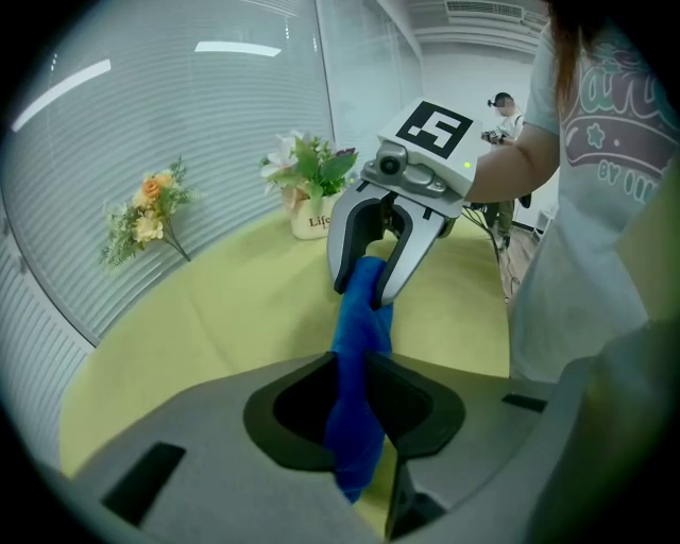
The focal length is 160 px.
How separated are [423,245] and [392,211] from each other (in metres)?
0.06

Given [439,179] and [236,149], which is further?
[236,149]

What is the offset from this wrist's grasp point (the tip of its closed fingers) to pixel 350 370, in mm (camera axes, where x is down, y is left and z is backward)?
(12, 5, 13)

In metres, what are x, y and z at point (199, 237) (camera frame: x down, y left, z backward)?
(-0.094, 0.393, -0.340)

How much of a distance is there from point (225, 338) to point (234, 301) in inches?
2.41

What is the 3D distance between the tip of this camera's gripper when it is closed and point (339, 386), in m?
0.03

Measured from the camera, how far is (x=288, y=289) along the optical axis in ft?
0.69

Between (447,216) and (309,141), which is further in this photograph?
(309,141)

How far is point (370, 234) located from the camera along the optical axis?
0.18 meters

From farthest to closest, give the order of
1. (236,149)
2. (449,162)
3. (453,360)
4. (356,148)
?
(356,148), (236,149), (453,360), (449,162)

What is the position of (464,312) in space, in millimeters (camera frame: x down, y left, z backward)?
(45, -133, -152)

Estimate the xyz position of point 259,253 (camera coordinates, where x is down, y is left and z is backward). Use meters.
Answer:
(-0.037, 0.169, -0.295)

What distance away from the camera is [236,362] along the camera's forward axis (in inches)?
5.18

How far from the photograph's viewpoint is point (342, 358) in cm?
10.3

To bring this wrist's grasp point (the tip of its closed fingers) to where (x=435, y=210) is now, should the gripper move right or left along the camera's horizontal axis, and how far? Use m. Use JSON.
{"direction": "right", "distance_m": 0.070}

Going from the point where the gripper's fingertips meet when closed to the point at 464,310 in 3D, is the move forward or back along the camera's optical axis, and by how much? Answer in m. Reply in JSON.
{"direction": "forward", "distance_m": 0.044}

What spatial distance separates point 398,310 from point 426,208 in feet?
0.35

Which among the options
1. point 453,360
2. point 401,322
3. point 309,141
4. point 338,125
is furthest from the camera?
point 338,125

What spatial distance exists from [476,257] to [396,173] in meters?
0.21

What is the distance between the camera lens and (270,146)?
413 mm

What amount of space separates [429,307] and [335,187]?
9.17 inches

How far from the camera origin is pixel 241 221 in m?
0.43

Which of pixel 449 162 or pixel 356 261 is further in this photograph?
pixel 356 261

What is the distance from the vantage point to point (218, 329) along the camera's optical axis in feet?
0.53

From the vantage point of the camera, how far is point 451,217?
0.12m

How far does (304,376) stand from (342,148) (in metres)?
0.89

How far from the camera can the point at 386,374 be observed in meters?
0.07
